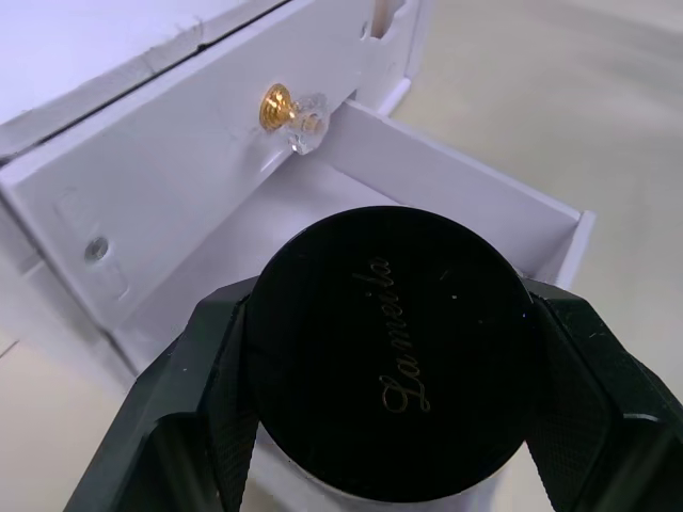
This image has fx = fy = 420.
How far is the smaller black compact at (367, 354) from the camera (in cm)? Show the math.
Real size ≈ 5.0 cm
Edges: (243, 354), (537, 354)
Size in pixels = 537 - 243 = 294 px
Depth = focal length × real size / size in pixels = 420 × 5.0 / 294 = 7.1 cm
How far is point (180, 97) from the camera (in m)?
0.094
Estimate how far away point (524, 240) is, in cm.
19.4
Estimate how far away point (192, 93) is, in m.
0.097
